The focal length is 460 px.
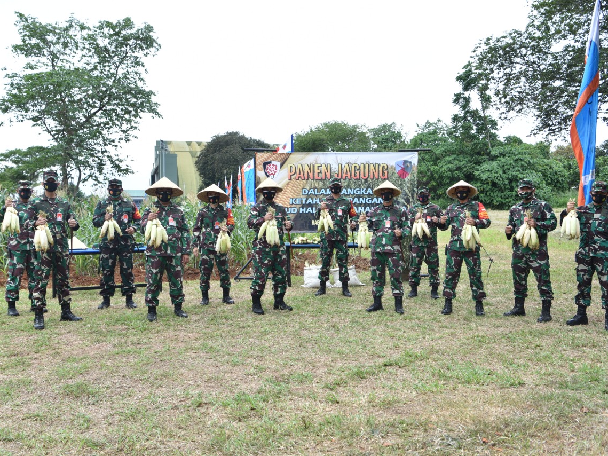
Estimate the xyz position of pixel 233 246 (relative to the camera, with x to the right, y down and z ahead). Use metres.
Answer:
(-1.98, 0.53, 13.03)

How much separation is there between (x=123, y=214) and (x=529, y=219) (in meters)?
7.04

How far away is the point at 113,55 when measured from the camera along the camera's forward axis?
1299 inches

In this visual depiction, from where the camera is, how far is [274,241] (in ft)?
25.6

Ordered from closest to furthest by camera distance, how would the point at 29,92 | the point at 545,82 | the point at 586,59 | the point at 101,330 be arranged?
the point at 101,330
the point at 586,59
the point at 545,82
the point at 29,92

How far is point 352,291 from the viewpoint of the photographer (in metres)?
10.1

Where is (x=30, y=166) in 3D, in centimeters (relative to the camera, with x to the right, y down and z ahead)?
(-1759, -397, 3022)

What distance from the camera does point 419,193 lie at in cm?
977

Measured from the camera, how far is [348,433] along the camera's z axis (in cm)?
364

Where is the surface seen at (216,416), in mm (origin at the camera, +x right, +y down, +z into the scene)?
(-757, 1640, 4058)

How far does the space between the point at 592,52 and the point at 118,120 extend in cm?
3040

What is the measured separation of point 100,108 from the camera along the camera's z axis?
32088 mm

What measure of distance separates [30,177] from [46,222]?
92.8 feet

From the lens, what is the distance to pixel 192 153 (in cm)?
6808

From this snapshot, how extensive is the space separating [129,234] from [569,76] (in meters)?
18.1

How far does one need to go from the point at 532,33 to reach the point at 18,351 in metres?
21.4

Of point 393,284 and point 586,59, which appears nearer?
point 393,284

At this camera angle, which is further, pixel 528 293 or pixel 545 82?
pixel 545 82

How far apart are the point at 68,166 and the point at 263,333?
1146 inches

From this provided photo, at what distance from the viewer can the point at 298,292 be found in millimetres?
10145

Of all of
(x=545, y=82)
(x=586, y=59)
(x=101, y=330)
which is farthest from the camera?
(x=545, y=82)

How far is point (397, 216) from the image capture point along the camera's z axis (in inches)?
315

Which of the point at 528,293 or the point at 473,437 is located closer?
the point at 473,437
